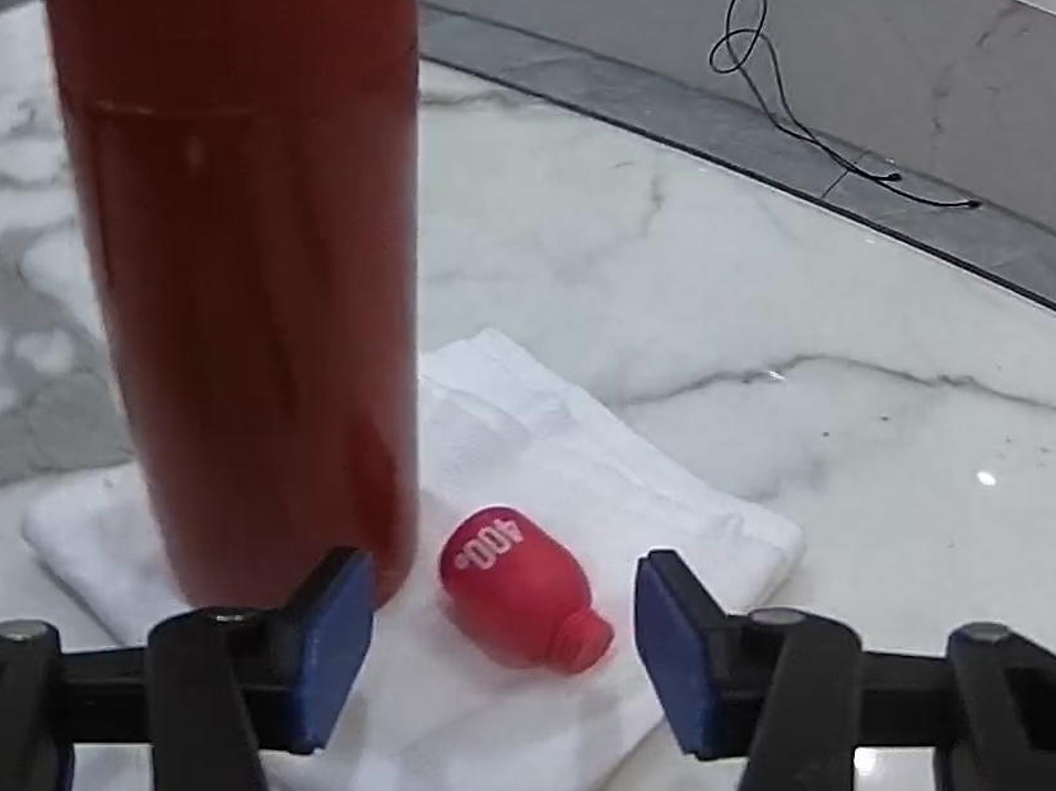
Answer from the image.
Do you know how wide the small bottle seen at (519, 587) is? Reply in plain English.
roughly 3.1 centimetres
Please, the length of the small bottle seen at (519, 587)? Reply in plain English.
Around 4.4 centimetres long.
